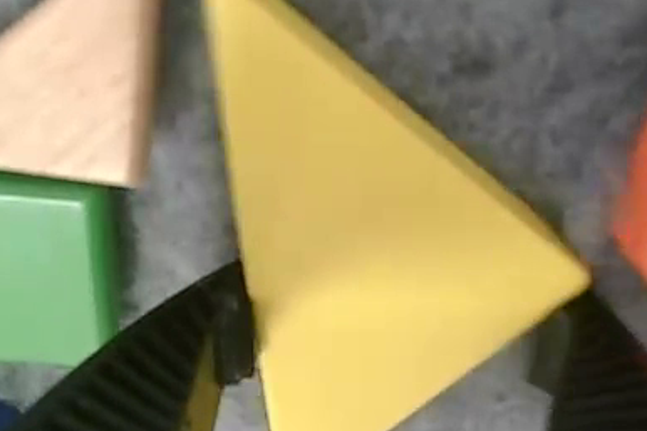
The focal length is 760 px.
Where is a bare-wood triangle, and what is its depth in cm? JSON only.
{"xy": [56, 93], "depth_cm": 9.1}
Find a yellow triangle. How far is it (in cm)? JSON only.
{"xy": [357, 220], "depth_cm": 10.0}
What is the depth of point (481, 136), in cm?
9.9
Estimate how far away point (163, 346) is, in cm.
9.8
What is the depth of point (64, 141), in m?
0.09
